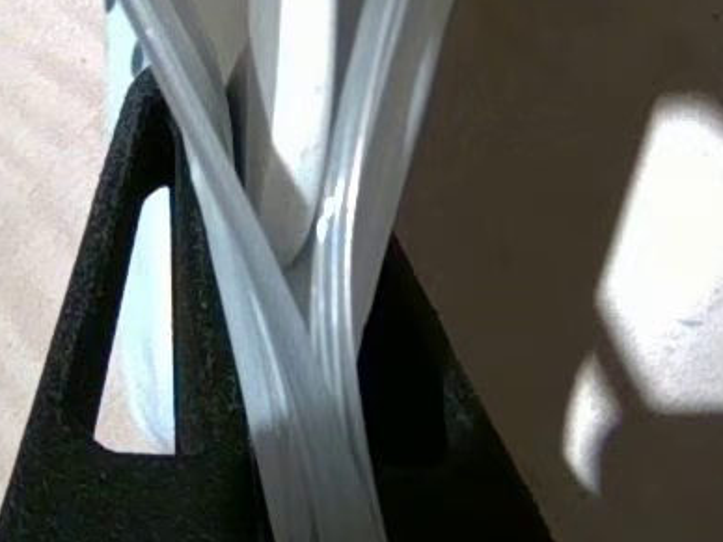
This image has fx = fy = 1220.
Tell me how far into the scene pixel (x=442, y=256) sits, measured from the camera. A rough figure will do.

About 21 centimetres.

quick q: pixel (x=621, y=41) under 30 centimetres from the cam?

Yes.

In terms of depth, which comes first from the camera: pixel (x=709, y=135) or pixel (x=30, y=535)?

Pixel (x=30, y=535).

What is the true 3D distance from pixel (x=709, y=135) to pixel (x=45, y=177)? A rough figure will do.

About 11 centimetres.

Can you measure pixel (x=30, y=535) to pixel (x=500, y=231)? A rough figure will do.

About 14 centimetres.

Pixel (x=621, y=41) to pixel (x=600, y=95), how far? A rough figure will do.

About 1 centimetre.

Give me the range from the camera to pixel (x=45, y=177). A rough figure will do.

About 22 centimetres.

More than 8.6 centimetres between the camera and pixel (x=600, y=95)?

Yes.

